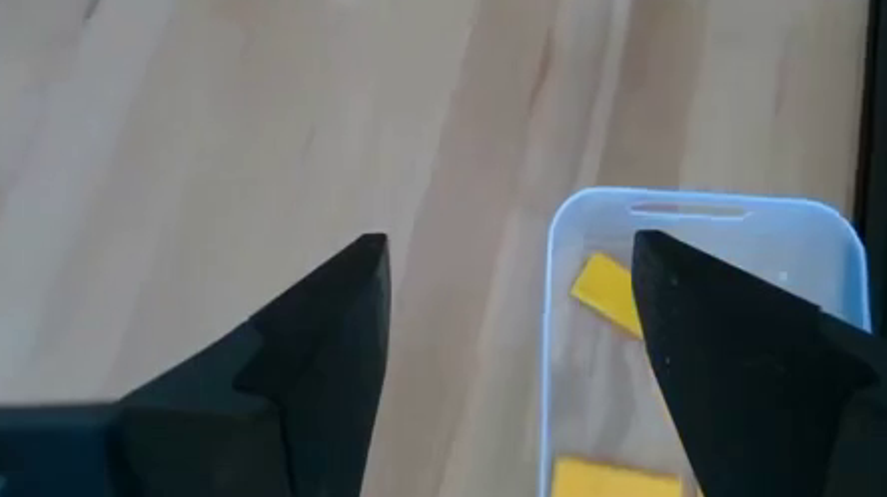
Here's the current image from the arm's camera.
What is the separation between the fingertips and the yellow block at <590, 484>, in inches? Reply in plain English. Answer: It measures 10.0 inches.
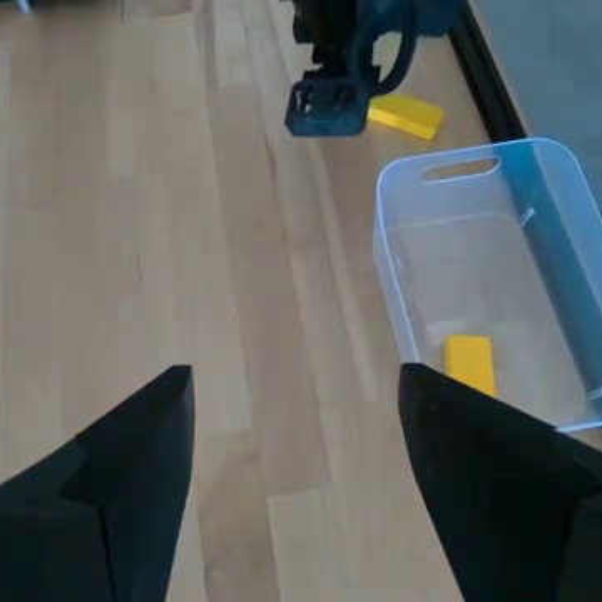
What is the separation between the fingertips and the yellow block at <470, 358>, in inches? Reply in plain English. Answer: It measures 12.2 inches.
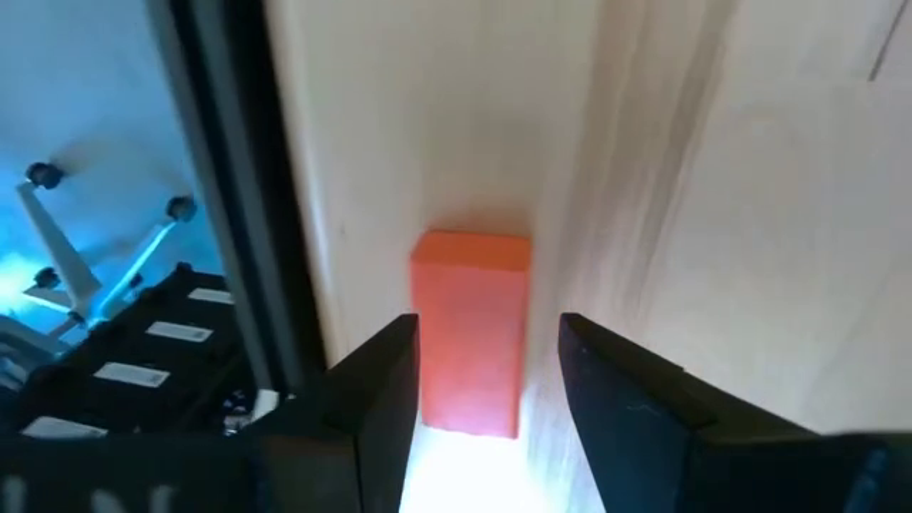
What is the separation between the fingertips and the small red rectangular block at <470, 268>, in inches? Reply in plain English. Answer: It measures 0.7 inches.
